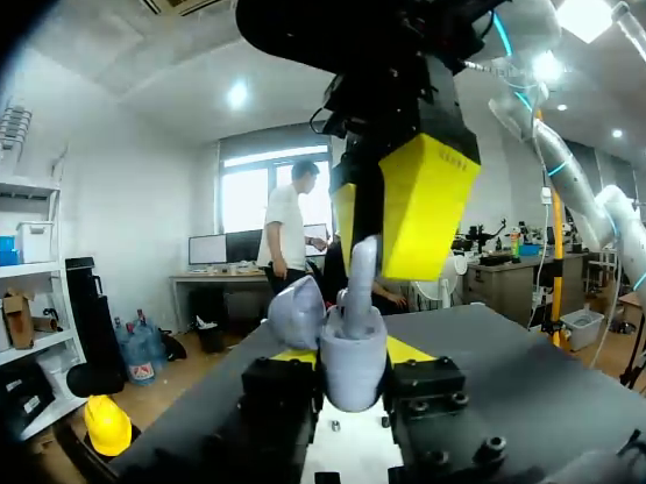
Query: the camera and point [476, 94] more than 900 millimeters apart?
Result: Yes
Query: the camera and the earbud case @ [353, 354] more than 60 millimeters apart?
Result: Yes
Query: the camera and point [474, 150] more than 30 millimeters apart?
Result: Yes
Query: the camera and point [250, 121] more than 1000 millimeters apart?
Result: Yes
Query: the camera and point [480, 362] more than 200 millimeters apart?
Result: Yes
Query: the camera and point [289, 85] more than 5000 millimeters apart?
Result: No
